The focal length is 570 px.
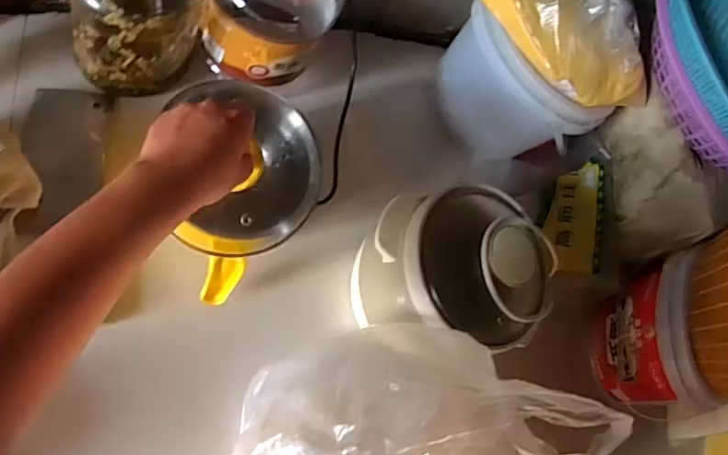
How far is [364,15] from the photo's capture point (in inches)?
29.65

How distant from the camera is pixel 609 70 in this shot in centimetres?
65.1

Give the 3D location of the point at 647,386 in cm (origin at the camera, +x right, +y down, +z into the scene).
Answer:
(42.0, 20.9, 71.1)

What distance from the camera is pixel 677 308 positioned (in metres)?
0.659

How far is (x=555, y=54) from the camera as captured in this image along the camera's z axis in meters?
0.611

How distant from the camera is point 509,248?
1.872 feet

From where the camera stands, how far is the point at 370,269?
0.611m

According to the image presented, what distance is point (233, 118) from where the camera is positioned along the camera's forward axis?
0.394 metres

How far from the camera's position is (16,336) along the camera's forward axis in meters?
0.257

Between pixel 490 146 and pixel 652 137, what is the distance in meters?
0.247

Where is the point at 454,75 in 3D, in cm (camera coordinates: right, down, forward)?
(13.4, -20.7, 76.6)

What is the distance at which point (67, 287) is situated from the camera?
284 millimetres

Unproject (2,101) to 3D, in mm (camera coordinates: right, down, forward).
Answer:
(-430, -164, 574)
